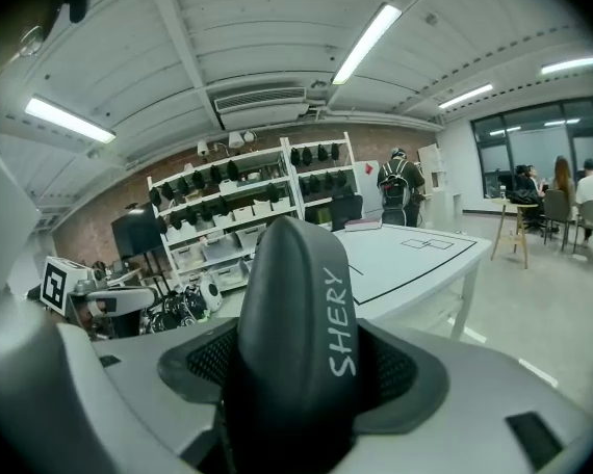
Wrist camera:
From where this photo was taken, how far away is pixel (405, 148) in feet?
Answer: Its depth is about 10.1 ft.
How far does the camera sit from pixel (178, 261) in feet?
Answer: Pixel (178, 261) sits about 6.1 ft away.
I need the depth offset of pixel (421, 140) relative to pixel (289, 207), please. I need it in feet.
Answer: Around 3.3 ft deeper.
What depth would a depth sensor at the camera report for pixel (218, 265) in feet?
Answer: About 6.9 ft from the camera.
